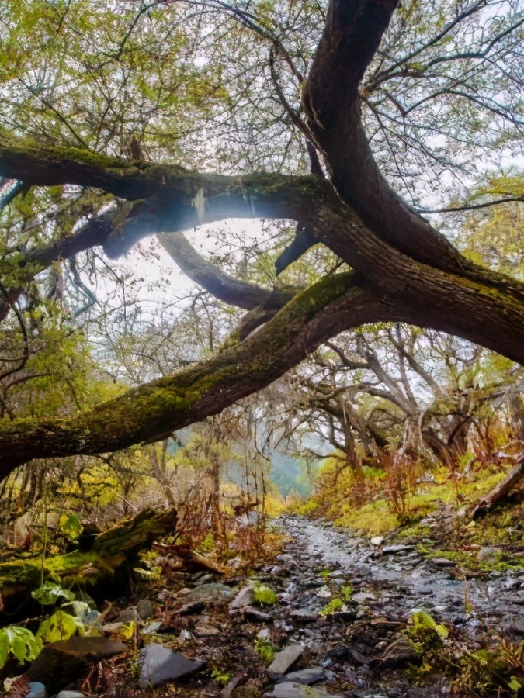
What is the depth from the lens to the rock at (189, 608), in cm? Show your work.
Edges: (177, 610), (207, 606)
Physical size parallel to the image plane ≈ 24.8 cm
Size in the image = sqrt((207 - 177)^2 + (610 - 606)^2) = 30 px
Focal length ≈ 460 px
Distance from the camera = focal length * physical size / size in the image = 460 * 24.8 / 30 = 380.3 cm
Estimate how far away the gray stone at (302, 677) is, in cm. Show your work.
Edges: (279, 681), (324, 672)
Physical size parallel to the image plane ≈ 24.7 cm
Size in the image = sqrt((324 - 279)^2 + (681 - 672)^2) = 46 px
Distance from the camera = focal length * physical size / size in the image = 460 * 24.7 / 46 = 247.0 cm
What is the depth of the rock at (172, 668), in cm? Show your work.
Edges: (141, 664), (204, 664)
Physical size parallel to the image plane ≈ 36.3 cm
Size in the image = 204 - 141 = 63 px
Distance from the camera = focal length * physical size / size in the image = 460 * 36.3 / 63 = 265.0 cm
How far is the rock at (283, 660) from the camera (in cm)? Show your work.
Edges: (298, 644), (269, 677)
Physical size parallel to the image plane ≈ 25.5 cm
Size in the image = sqrt((298 - 269)^2 + (677 - 644)^2) = 44 px
Distance from the camera = focal length * physical size / size in the image = 460 * 25.5 / 44 = 266.6 cm
